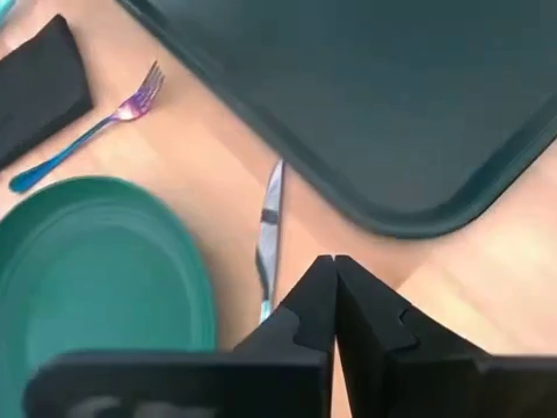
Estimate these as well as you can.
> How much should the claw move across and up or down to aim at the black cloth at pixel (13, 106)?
Left by 30.2 cm, up by 1.8 cm
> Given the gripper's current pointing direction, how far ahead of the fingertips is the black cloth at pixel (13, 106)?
30.0 cm
